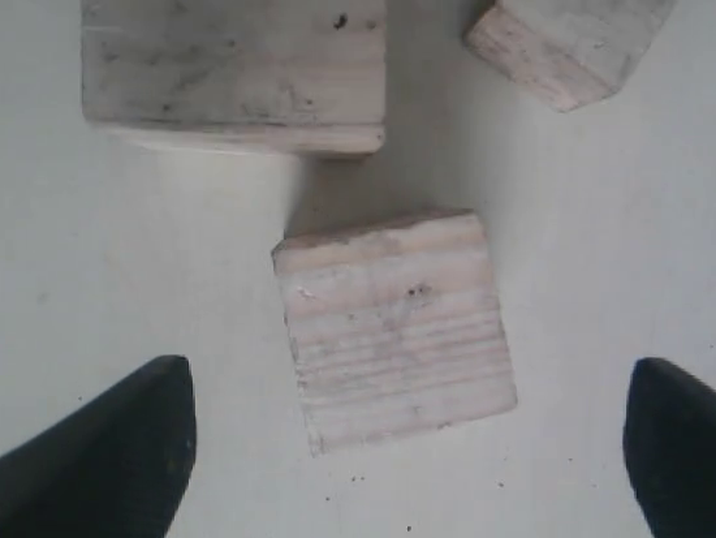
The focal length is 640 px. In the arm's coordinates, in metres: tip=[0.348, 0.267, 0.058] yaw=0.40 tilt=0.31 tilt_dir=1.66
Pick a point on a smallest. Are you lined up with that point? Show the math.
Smallest: at (579, 9)
Going straight down, the gripper lands at: (391, 350)
Offset right in the picture ~ 0.048 m
Offset up in the picture ~ 0.084 m
Picture right, in the arm's axes = (cos(yaw), sin(yaw)) = (cos(0.40), sin(0.40)) = (0.921, 0.389)
Picture up, in the arm's axes = (-sin(yaw), cos(yaw)) = (-0.389, 0.921)
Move = offset right * picture right + offset up * picture up = 0.048 * (0.921, 0.389) + 0.084 * (-0.389, 0.921) = (0.012, 0.096) m
New position = tip + move = (0.348, 0.267) + (0.012, 0.096) = (0.360, 0.363) m
Distance to move = sqrt(0.012**2 + 0.096**2) = 0.097 m
Lined up (within 0.02 m)? 0.097 >= 0.02, so no
